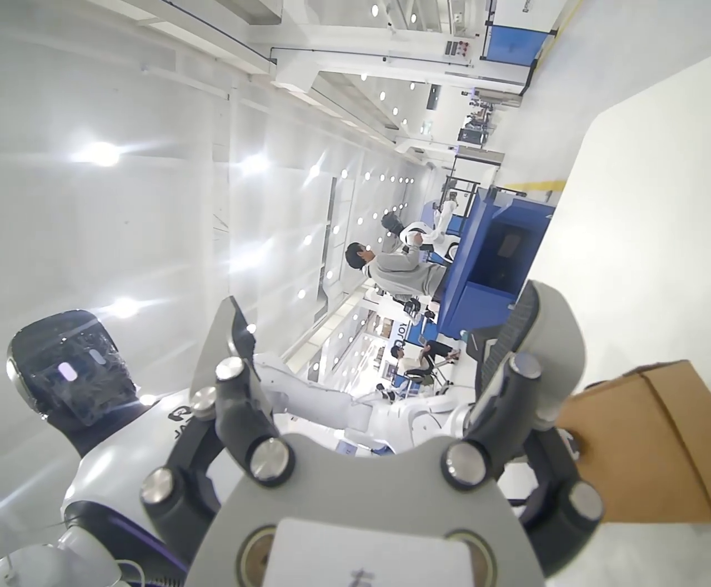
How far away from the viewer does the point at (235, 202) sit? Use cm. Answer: 406 centimeters
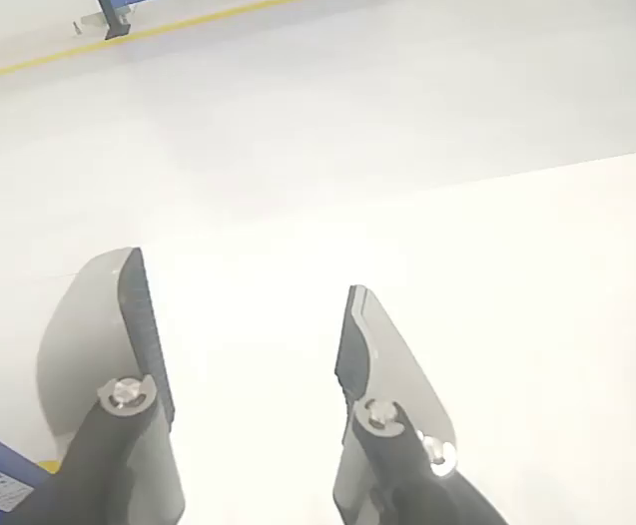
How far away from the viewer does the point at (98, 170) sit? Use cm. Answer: 192 centimeters
